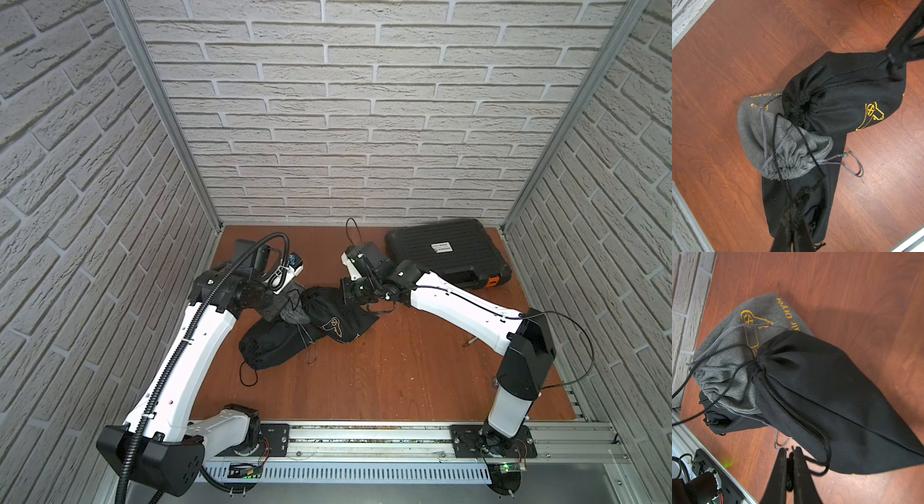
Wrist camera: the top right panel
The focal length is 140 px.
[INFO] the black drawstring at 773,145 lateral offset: left 2.8 cm
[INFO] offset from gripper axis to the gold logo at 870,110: right 12.3 cm, then up 1.2 cm
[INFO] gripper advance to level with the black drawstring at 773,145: 10.9 cm
